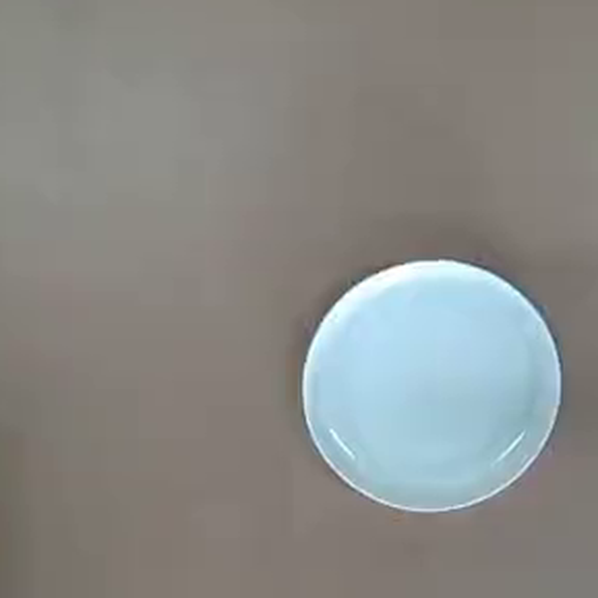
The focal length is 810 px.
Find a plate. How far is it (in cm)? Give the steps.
Pixel: (433, 361)
Opposite edges: (303, 386), (559, 386)
Apparent size = 559 - 303 = 256 px
True size ≈ 18.7 cm
Depth = focal length · true size / apparent size = 810 · 18.7 / 256 = 59.2 cm
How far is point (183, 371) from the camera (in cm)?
59.9
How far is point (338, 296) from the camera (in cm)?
58.6
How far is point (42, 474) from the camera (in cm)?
61.9
